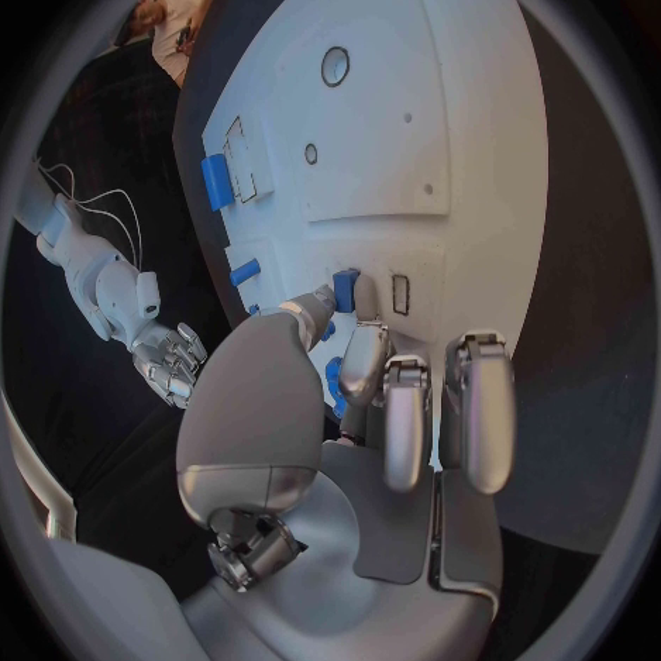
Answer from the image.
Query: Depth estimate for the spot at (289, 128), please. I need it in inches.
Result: About 4.6in.
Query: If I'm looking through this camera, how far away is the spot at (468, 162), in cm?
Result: That's 6.5cm.
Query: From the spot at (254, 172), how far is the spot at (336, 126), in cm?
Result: Around 9.4cm, point to point.
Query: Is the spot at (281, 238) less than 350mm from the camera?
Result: Yes
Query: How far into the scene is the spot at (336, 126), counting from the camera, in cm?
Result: It's roughly 9.5cm from the lens.
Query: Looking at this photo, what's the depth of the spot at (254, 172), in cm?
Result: The camera is 15.0cm from the spot at (254, 172).
